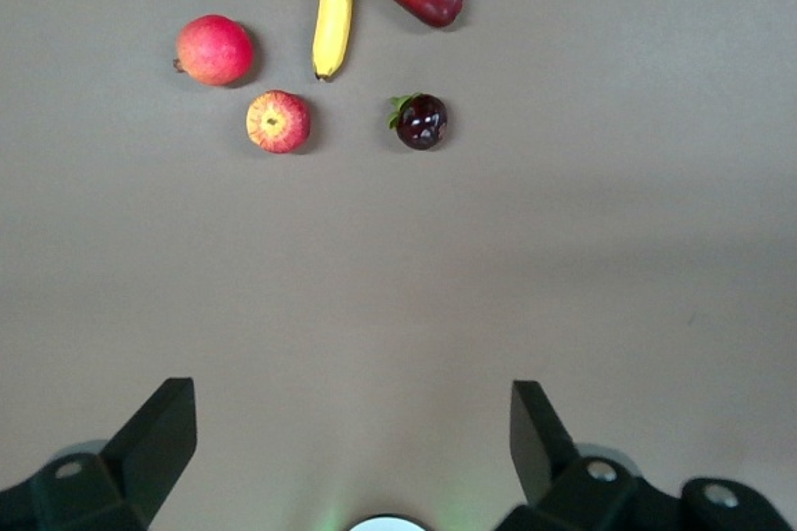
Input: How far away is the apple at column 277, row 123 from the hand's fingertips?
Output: 18 in.
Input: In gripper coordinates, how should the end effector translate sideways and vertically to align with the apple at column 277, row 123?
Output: Left by 4 in, up by 4 in.
